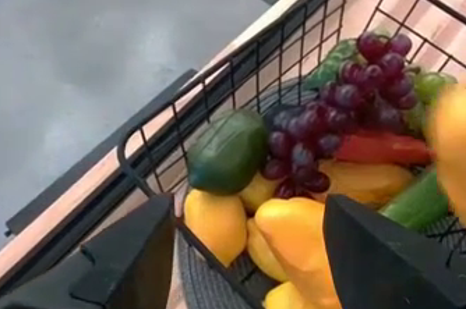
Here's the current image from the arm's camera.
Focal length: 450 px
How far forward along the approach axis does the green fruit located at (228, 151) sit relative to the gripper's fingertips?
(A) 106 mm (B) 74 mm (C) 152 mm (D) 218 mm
D
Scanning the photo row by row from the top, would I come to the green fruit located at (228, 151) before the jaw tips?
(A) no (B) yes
B
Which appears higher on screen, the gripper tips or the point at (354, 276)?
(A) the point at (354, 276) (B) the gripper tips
B
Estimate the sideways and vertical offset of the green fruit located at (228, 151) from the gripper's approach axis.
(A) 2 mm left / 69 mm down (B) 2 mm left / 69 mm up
A
